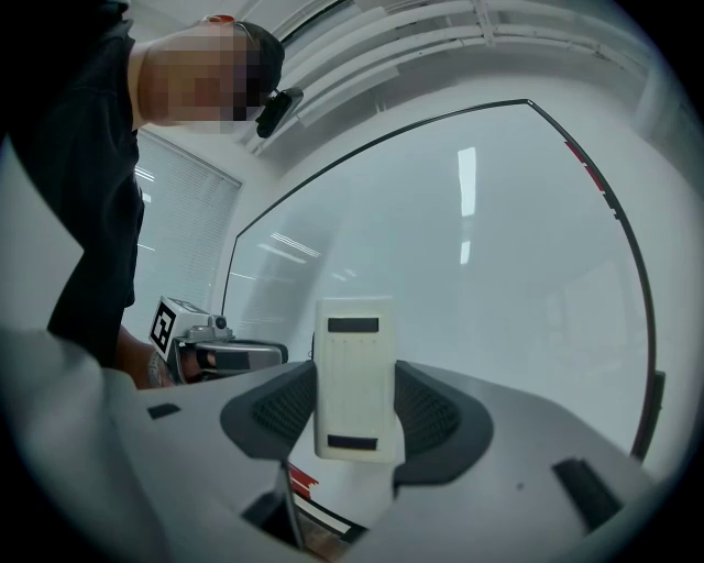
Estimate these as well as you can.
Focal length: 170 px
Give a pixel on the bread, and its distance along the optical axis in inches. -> I can't find the bread in this picture.
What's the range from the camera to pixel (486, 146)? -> The camera is 8.0 in from pixel (486, 146).
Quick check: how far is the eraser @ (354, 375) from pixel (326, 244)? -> Somewhere around 11.4 in.
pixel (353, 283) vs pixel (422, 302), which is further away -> That's pixel (353, 283).
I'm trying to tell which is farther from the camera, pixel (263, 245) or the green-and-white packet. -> This image doesn't seem to have a green-and-white packet in it.
